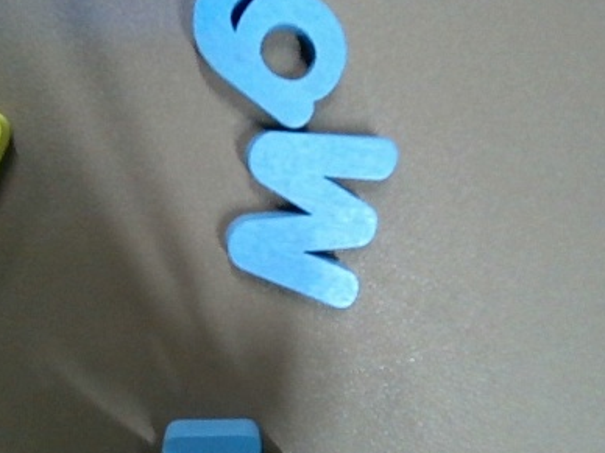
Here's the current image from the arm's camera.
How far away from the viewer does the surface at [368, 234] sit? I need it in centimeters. Approximately 13.5 centimeters
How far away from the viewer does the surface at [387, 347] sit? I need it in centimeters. Approximately 14.9 centimeters
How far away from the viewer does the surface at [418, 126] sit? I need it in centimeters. Approximately 14.0 centimeters
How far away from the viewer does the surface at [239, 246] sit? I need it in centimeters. Approximately 13.1 centimeters
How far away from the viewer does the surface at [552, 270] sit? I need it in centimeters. Approximately 15.2 centimeters
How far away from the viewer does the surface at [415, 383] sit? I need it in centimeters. Approximately 15.2 centimeters
